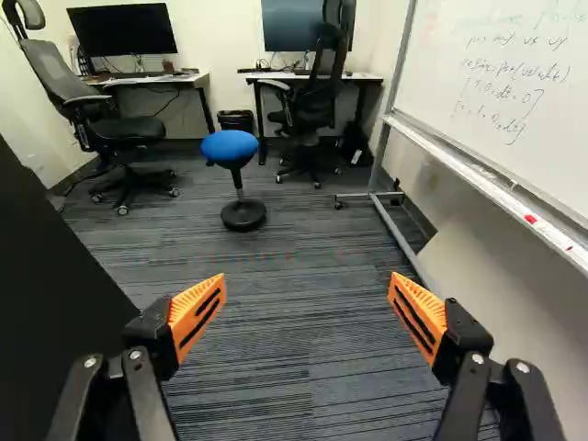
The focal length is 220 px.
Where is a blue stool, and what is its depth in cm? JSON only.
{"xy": [230, 149], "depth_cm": 115.0}
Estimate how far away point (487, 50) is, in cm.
67.7
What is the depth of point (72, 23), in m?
1.70
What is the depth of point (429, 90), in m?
0.97
